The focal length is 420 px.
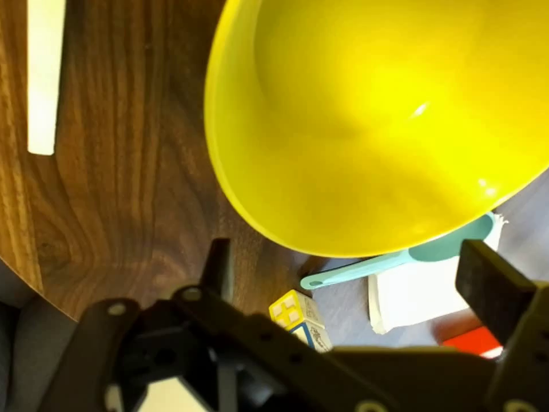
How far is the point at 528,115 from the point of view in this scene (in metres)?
0.206

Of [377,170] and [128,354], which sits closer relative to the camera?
[128,354]

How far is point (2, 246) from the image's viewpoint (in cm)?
23.0

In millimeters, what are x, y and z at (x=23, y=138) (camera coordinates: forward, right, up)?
(191, -116, 31)

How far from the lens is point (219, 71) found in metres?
0.125

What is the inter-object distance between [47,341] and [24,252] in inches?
41.27

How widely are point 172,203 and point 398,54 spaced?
0.147 m

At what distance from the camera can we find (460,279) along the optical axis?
0.160 meters

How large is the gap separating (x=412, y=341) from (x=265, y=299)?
0.230m

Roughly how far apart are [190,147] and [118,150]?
3.6cm

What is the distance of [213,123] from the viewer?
0.137 metres

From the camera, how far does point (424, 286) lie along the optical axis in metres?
0.376

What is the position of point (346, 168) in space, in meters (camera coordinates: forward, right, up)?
(0.236, 0.040, 0.021)

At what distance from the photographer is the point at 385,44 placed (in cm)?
20.8

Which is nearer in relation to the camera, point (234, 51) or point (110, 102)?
point (234, 51)

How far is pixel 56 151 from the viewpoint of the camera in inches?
7.87

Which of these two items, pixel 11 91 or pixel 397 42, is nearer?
pixel 11 91
